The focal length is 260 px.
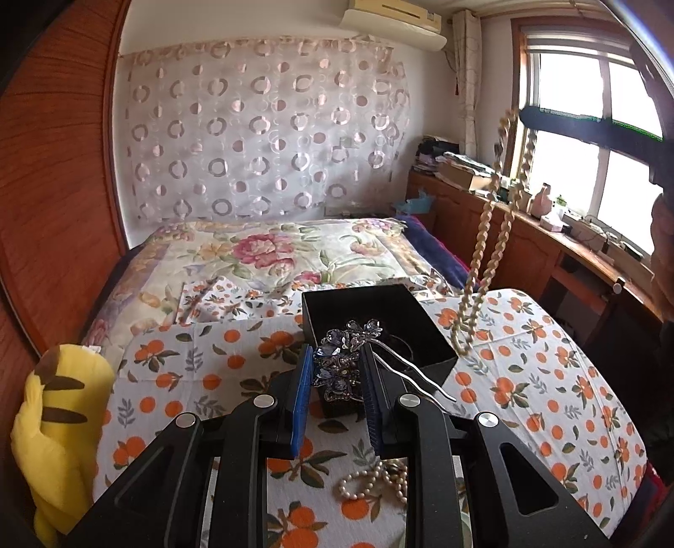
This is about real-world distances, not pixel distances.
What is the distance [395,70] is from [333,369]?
2.352 m

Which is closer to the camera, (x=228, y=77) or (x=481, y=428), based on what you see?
(x=481, y=428)

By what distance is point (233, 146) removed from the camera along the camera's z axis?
1602 millimetres

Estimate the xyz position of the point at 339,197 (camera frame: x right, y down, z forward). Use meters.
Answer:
(0.023, -0.745, 2.073)

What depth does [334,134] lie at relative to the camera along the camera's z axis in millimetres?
1766

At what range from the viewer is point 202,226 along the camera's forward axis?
1186mm

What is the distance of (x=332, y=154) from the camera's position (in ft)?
6.091

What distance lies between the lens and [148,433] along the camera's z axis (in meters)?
0.173

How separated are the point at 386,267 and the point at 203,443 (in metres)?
0.995

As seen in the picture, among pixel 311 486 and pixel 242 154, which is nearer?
pixel 311 486

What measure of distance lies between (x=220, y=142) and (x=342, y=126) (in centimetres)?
93.5

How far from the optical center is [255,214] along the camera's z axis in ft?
6.431

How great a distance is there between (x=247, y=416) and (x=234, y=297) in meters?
0.764

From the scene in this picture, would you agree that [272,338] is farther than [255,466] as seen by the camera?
Yes

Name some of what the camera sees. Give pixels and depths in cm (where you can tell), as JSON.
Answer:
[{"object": "open black box", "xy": [417, 312], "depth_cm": 28.3}, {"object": "yellow plush toy", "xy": [55, 426]}, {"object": "small pearl bracelet", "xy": [373, 481]}, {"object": "long pearl necklace", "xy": [491, 236]}, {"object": "blue crystal hairpin", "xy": [343, 363], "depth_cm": 12.3}]

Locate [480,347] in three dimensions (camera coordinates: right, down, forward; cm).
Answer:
(19.3, 8.2, 30.3)

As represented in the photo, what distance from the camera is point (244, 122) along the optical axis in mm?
1530

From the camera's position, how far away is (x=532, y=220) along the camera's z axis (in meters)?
1.158
